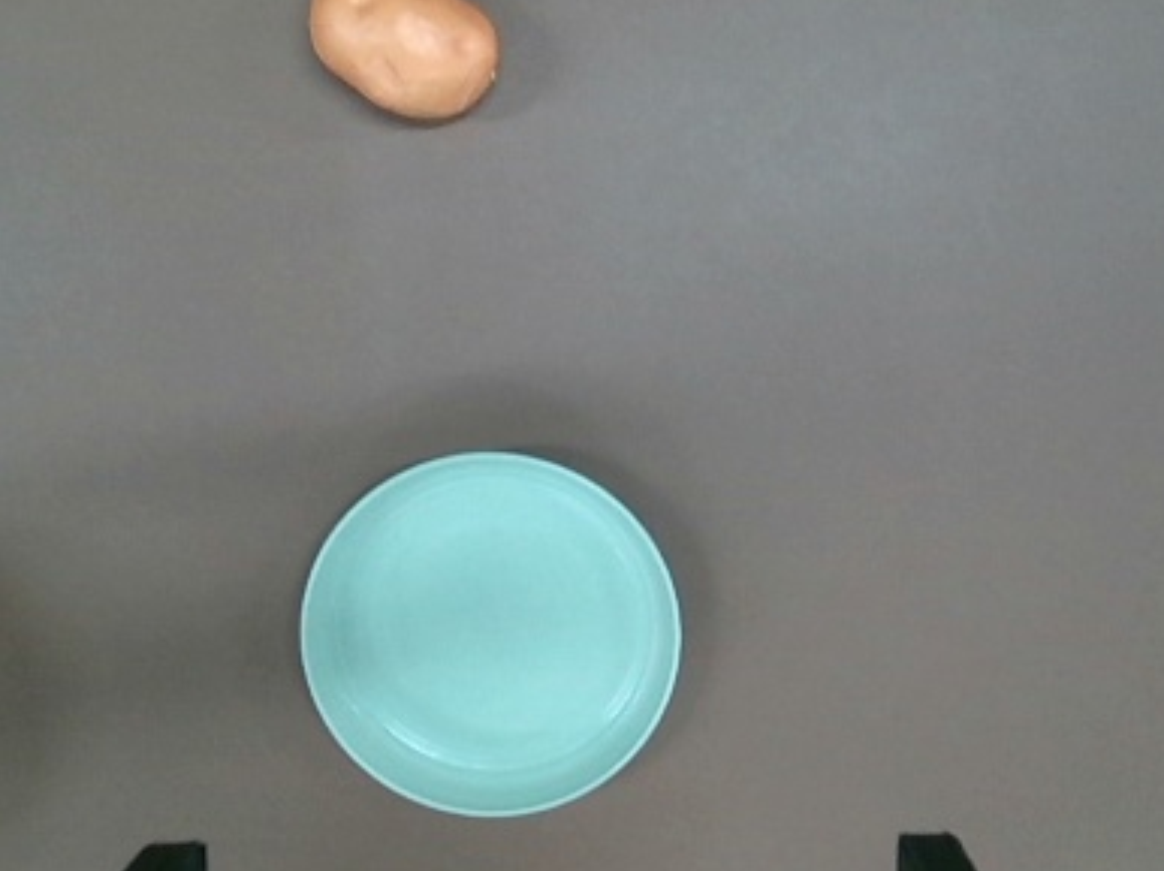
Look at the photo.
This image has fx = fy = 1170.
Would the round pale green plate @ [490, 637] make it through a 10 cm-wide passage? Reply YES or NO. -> NO
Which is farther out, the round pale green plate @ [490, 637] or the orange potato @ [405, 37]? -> round pale green plate
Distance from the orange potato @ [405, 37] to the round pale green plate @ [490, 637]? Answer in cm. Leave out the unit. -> 31.0
